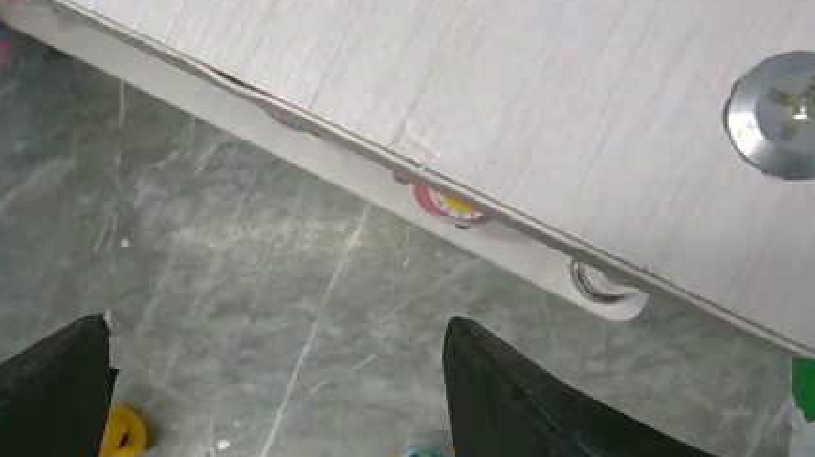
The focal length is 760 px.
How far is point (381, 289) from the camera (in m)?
0.432
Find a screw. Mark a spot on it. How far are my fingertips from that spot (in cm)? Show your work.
Where the fingertips would meet: pixel (274, 336), depth ≈ 14.9 cm
Screw: pixel (804, 108), depth ≈ 6.7 cm
Forward = object depth - fingertip depth = 6.7 - 14.9 = -8.2 cm
Right of the fingertips ≈ 5.0 cm
Down from the fingertips ≈ -3.0 cm
Straight-line distance = √(forward² + right² + down²) = √((-8.2)² + 5.0² + (-3.0)²) = 10.1 cm
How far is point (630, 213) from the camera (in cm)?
7.1
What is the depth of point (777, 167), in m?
0.067
